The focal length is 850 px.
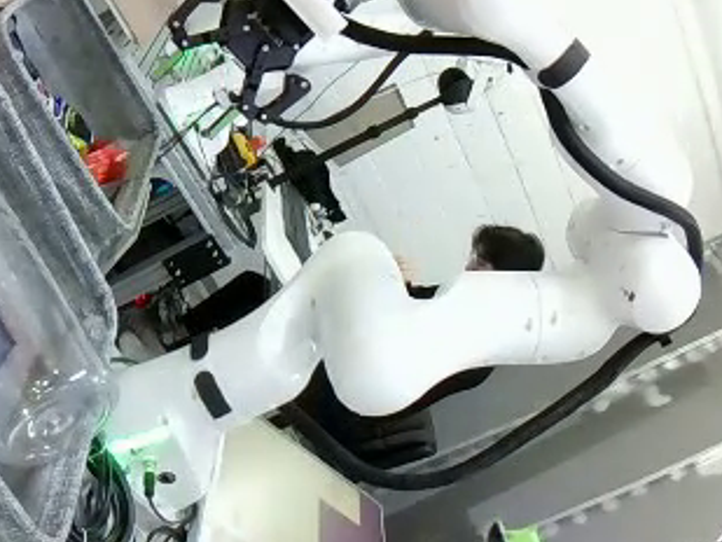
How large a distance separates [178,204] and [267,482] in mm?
1182

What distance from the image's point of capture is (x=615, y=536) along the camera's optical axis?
3.02m

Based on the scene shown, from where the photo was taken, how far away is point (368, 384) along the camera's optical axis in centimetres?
86.5

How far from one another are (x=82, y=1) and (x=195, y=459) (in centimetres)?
54.5

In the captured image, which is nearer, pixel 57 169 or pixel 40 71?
pixel 57 169

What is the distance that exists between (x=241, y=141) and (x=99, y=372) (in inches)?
67.49

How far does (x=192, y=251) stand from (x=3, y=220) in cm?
154.7

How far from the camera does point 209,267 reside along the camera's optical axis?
213.3cm

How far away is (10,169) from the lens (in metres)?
0.57

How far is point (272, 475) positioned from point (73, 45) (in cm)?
67.4

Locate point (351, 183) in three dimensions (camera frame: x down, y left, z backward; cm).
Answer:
(-35.9, 3.3, -345.5)

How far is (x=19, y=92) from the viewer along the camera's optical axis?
62.9 cm

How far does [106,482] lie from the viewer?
884 mm

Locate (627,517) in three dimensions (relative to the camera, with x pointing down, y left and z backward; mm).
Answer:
(920, -1052, -3073)

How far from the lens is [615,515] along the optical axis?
10.184ft

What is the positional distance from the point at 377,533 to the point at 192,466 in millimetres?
471

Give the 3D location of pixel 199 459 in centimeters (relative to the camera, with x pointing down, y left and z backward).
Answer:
(22.4, 19.0, -97.5)

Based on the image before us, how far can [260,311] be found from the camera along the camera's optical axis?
3.127 ft

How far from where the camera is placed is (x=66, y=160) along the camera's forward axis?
0.66 metres
